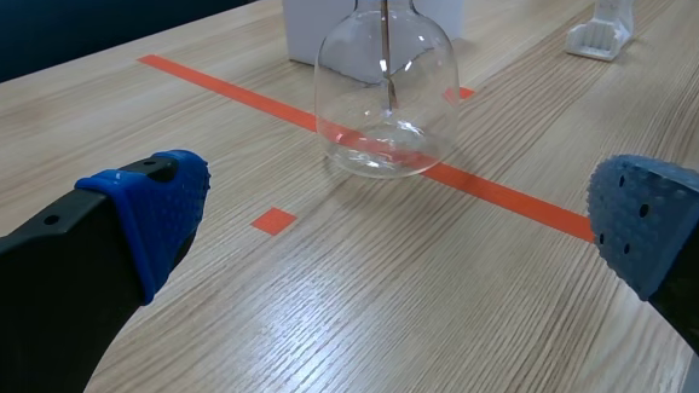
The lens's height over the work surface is 17.8 cm.
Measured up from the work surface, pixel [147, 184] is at 12.9 cm.
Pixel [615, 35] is 2.2 cm above the work surface.
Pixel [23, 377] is 12.4 cm above the work surface.
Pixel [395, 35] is 8.8 cm above the work surface.
